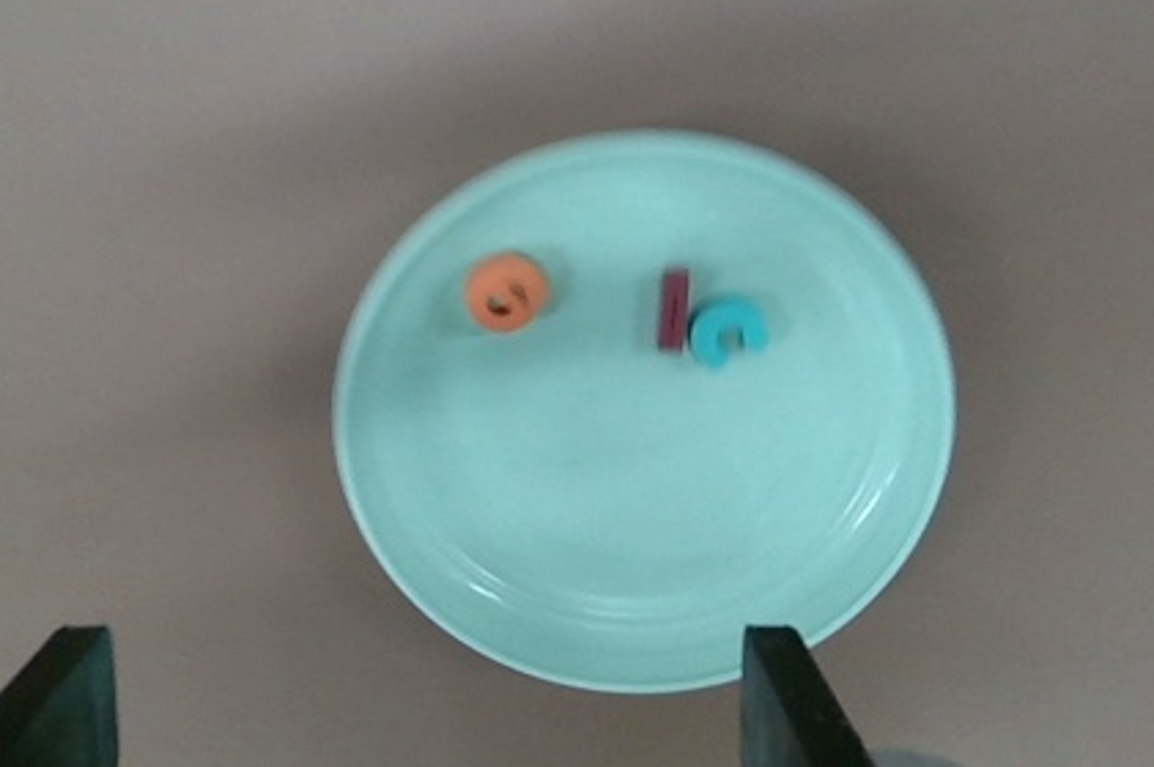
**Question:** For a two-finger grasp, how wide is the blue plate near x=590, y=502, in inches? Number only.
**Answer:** 7.7

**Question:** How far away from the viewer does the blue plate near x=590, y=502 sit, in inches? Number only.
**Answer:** 14.5

